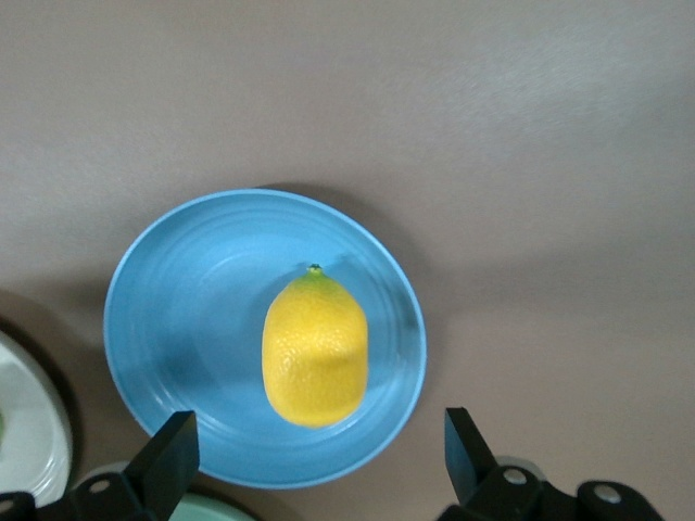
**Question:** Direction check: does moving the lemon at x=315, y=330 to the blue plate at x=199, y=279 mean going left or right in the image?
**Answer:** left

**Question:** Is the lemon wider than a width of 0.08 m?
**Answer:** no

